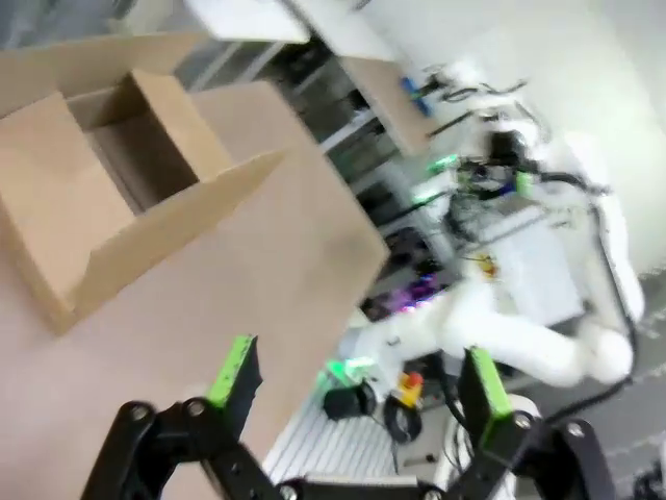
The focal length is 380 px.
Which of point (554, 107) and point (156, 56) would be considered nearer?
point (156, 56)

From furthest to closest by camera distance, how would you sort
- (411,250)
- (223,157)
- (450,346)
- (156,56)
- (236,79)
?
(411,250) → (236,79) → (450,346) → (223,157) → (156,56)

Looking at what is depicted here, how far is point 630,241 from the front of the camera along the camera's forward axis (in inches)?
106.07

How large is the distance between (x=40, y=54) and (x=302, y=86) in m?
2.503

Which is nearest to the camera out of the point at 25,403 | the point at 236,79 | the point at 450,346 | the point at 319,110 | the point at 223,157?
the point at 25,403

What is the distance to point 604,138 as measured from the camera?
2.430 meters

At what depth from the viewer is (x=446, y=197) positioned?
69.99 inches

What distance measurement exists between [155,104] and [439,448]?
110.7 centimetres

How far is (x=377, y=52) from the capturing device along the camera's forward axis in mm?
2085

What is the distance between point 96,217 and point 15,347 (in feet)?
0.631

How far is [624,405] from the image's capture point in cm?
196.6

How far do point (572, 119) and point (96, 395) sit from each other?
3.334 metres

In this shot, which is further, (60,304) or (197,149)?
(197,149)

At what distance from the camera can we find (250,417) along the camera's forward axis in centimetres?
53.8

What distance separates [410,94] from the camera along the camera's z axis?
2132mm

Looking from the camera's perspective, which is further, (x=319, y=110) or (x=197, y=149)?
(x=319, y=110)

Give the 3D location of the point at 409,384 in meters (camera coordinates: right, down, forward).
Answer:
(0.211, 0.356, 0.985)

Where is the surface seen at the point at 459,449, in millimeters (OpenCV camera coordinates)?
(380, 583, 990)

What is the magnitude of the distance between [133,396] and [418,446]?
0.896 metres

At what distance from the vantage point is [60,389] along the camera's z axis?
13.77 inches

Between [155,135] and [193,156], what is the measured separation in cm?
18.5

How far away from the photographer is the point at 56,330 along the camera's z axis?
37.5 cm

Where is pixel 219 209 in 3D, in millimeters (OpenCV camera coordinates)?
(-167, -67, 536)
